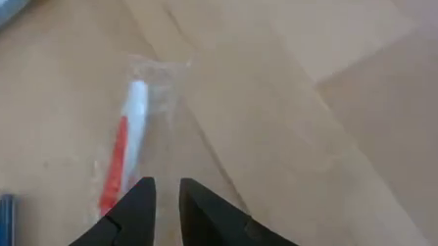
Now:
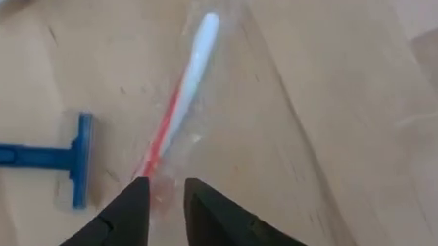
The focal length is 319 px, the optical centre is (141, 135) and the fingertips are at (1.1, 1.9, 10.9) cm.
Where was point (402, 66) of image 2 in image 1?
[314, 110]
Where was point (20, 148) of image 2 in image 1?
out of view
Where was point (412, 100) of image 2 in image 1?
[328, 143]
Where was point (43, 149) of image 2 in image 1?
out of view
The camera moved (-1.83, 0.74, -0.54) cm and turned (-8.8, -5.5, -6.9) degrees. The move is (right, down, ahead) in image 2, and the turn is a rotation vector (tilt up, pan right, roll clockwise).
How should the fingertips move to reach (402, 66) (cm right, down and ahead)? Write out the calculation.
Same point in image 1: (314, 110)
Lens distortion: small
Corrected for the turn = (314, 110) rotated by (8.8, 5.5, 6.9) degrees = (365, 82)
Disparity in x = 365 - 402 = -37 px
Pixels from centre = 365 - 141 = 224 px
Depth = (focal length * move right - pixels from centre * move ahead) / disparity = (319 * (-1.83) - 224 * (-0.54)) / (-37) = (-583.77 - (-120.96)) / (-37) = -462.81 / (-37) = 12.5 cm
Right of the camera: about 10.4 cm
Down from the camera: about -2.8 cm
Offset = (right, down, depth) - fingertips = (10.4, -2.8, 12.5) - (1.1, 1.9, 10.9) = (9.3, -4.7, 1.6) cm
Between the fingers? no
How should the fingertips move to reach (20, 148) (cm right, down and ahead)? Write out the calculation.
Same point in image 1: out of view, so can't triangulate
Depth: about 14.5 cm
Right of the camera = (x - centre x) * depth / focal length = (20 - 141) * 14.5 / 319 = -5.5 cm
Down from the camera = (y - centre y) * depth / focal length = (148 - 135) * 14.5 / 319 = 0.6 cm
Offset = (right, down, depth) - fingertips = (-5.5, 0.6, 14.5) - (1.1, 1.9, 10.9) = (-6.6, -1.3, 3.6) cm
Between the fingers? no
